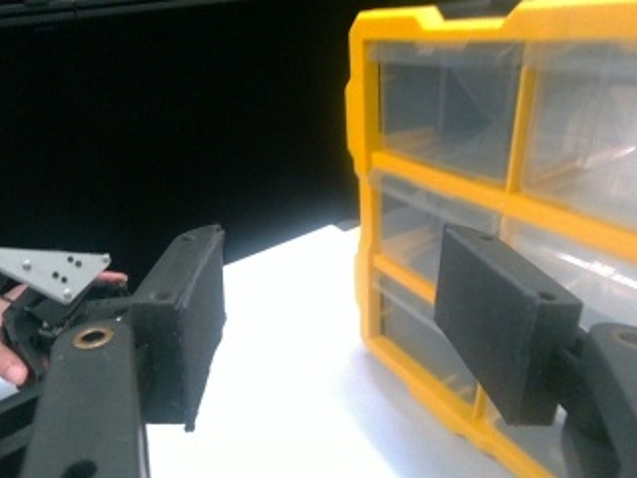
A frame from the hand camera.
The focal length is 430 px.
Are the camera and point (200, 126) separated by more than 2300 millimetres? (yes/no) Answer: no
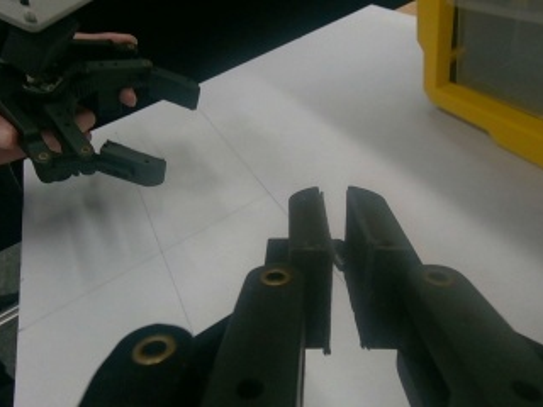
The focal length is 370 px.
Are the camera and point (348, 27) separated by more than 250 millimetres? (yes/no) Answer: yes
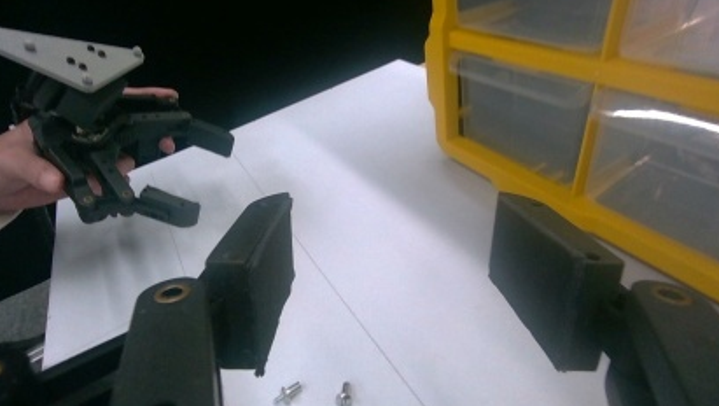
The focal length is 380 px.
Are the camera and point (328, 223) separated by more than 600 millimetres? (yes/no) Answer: no
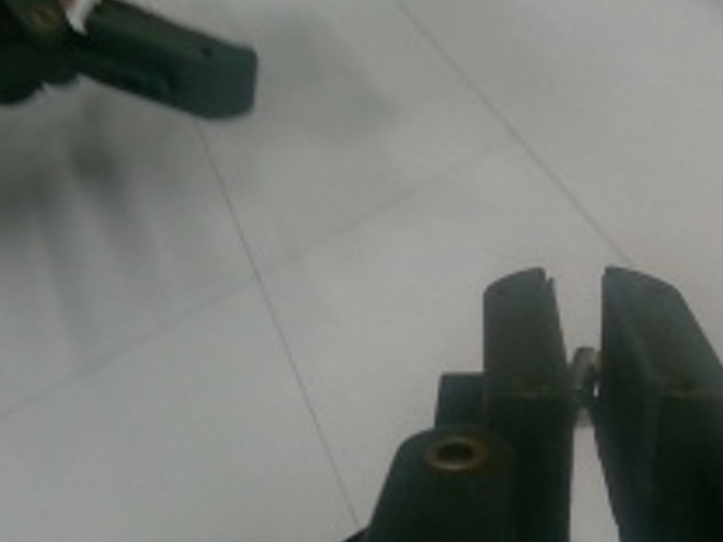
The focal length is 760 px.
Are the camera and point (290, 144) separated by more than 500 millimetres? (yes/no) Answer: no
